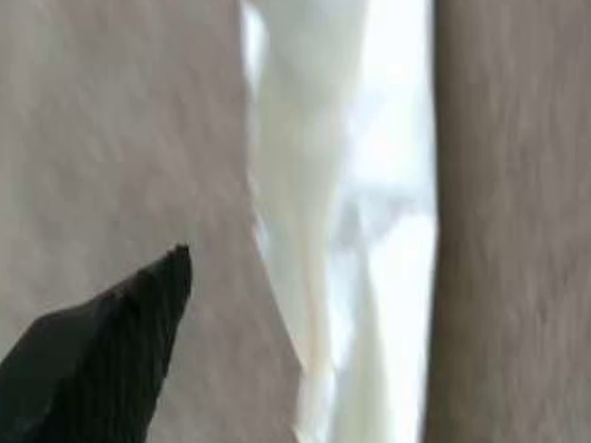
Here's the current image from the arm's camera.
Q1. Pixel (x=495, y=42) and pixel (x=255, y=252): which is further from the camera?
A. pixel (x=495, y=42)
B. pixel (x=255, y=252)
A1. B. pixel (x=255, y=252)

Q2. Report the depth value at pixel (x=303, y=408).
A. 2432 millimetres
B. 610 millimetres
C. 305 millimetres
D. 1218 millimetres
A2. C. 305 millimetres

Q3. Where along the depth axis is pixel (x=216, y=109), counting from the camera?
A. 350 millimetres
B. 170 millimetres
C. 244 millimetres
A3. A. 350 millimetres

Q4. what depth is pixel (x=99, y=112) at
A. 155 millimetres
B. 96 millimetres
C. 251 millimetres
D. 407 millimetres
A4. D. 407 millimetres

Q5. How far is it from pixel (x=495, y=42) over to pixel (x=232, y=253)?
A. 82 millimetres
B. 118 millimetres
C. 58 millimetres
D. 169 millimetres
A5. D. 169 millimetres

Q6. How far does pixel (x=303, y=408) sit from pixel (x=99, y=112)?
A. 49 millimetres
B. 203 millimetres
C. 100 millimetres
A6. B. 203 millimetres

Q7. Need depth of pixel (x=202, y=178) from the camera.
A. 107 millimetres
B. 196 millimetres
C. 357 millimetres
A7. C. 357 millimetres

